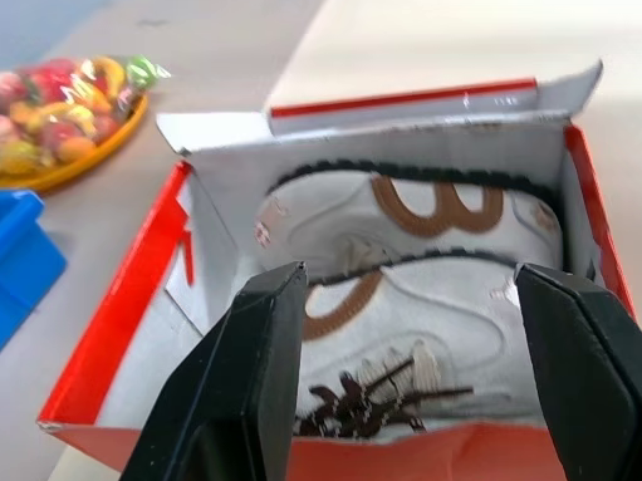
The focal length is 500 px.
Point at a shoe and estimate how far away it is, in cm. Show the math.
Location: (342, 222)
Edges: (255, 227), (555, 214)
Size in the image = √((555 - 255)² + (227 - 214)²) = 300 px
Real size ≈ 14.4 cm
Distance = focal length × real size / size in the image = 500 × 14.4 / 300 = 24.0 cm
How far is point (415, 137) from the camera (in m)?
0.234
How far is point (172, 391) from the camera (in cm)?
6.5
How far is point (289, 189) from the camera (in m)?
0.242
